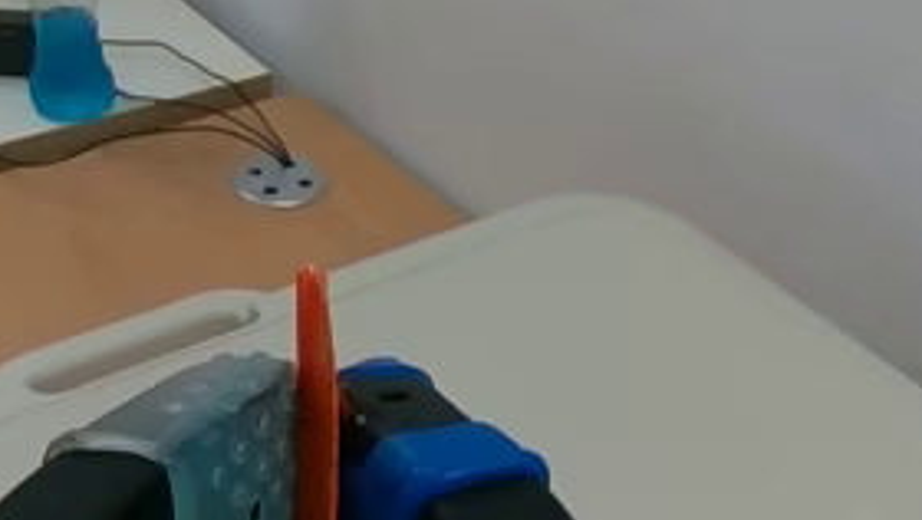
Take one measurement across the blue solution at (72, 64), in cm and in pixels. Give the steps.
Real size ≈ 9.1 cm
Edge pixels: (72, 8), (72, 120)
Size in pixels = 120 − 8 = 112 px
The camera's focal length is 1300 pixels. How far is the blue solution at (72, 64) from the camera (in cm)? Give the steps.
Depth = focal length × real size / size in pixels = 1300 × 9.1 / 112 = 105.6 cm
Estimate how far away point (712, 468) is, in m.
0.517
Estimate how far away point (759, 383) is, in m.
0.559
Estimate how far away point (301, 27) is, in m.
1.135
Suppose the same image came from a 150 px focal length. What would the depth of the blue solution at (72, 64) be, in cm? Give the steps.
Depth = focal length × real size / size in pixels = 150 × 9.1 / 112 = 12.2 cm
